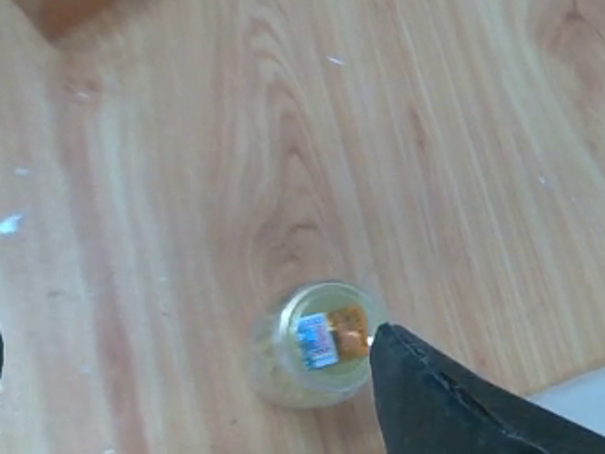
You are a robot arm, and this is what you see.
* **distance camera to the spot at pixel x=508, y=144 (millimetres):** 395
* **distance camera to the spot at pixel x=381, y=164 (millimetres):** 380
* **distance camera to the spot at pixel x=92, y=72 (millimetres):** 366
